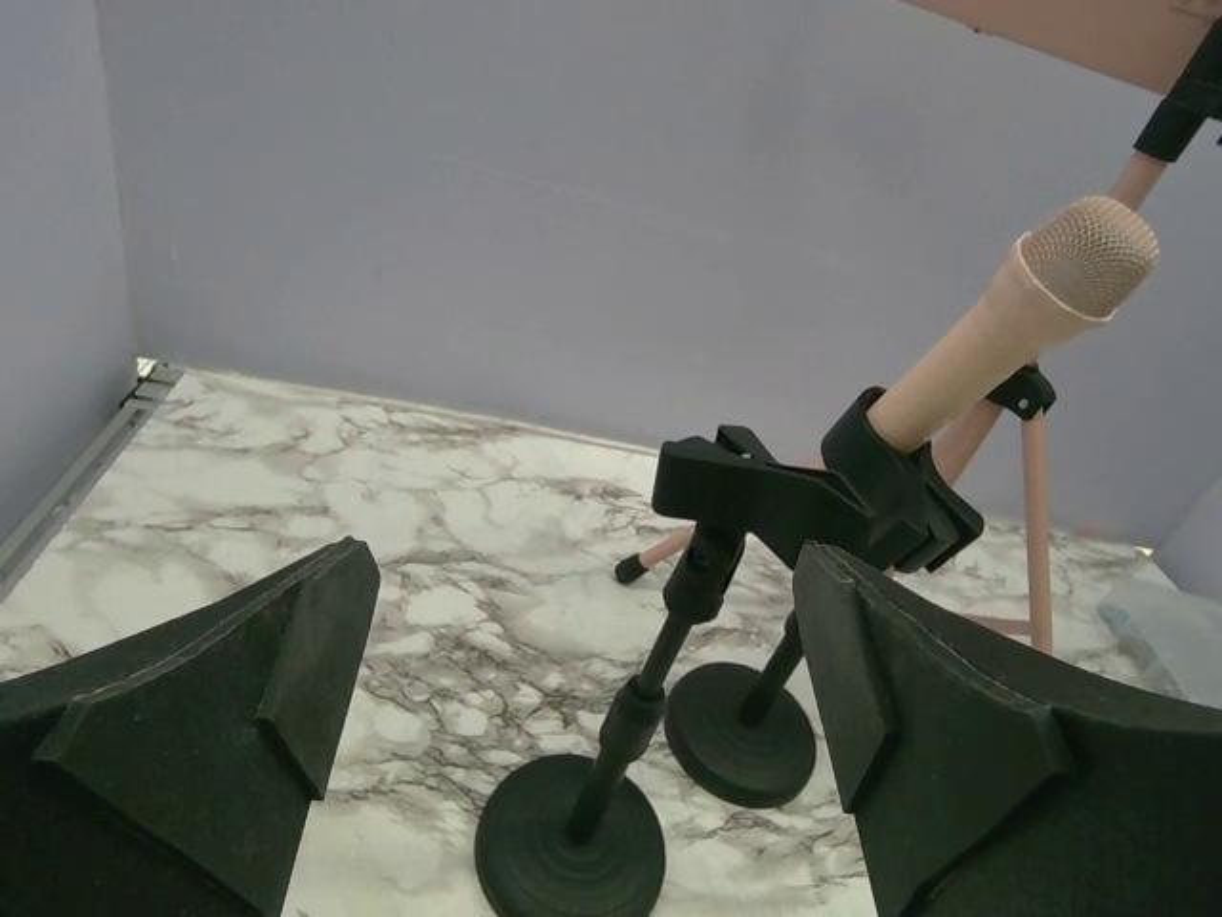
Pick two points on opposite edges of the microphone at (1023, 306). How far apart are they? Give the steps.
Physical span ≈ 14.4 cm
Opposite edges: (870, 409), (1146, 224)
Span in the image = √((1146 - 870)² + (409 - 224)²) = 332 px
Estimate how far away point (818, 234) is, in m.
0.68
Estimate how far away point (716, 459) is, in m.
0.27
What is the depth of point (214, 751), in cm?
9.3
